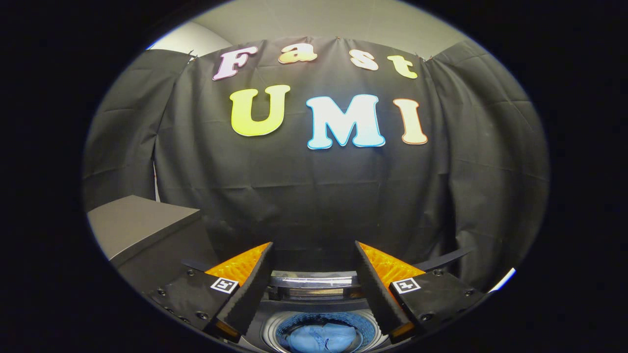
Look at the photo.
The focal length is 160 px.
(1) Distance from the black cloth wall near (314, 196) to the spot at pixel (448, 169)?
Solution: Around 72.3 centimetres.
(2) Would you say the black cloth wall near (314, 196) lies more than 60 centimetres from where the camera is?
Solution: yes
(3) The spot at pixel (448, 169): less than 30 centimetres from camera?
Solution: no
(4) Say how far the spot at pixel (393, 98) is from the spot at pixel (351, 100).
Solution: 23.4 centimetres
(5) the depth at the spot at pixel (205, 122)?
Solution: The camera is 63.2 centimetres from the spot at pixel (205, 122).
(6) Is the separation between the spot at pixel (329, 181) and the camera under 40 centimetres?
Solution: no
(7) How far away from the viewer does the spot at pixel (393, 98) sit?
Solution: Maybe 64.8 centimetres.
